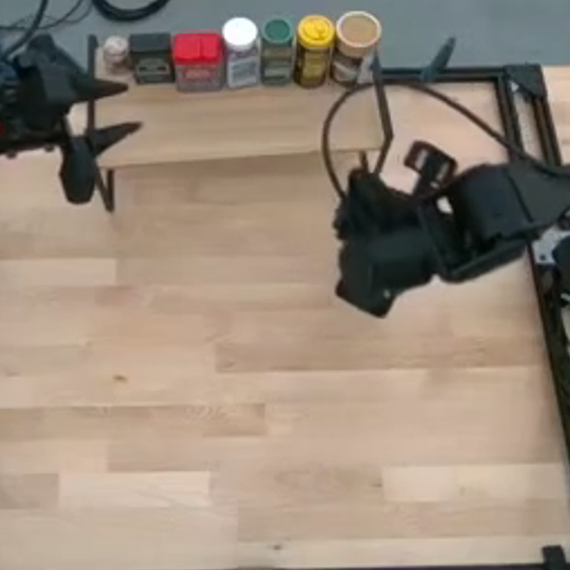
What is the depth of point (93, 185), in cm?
73.9
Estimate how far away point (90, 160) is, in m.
0.736
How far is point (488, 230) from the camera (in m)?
0.565
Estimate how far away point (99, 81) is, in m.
0.804
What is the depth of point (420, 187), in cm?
73.9
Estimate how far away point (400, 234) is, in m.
0.604
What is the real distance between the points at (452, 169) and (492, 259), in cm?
18.5
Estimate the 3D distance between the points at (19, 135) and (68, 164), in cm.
5.9
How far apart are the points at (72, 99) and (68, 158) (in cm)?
6.3
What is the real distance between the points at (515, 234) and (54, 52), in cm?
50.4
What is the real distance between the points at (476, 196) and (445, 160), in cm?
16.8
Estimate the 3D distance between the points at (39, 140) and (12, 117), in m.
0.037
